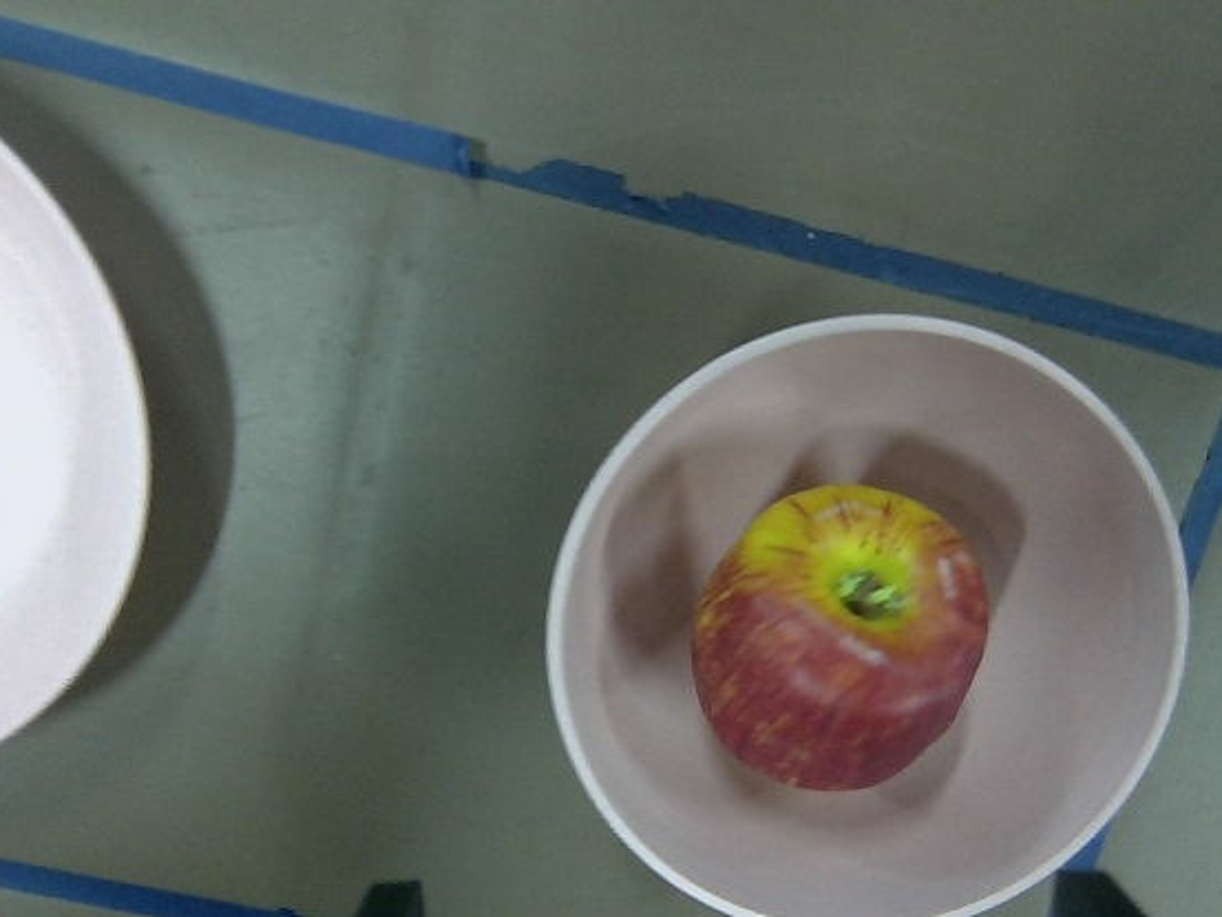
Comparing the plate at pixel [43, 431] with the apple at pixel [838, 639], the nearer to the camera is the apple.
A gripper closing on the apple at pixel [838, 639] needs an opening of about 6.9 centimeters.
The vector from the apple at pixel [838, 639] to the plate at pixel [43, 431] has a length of 22.3 centimeters.
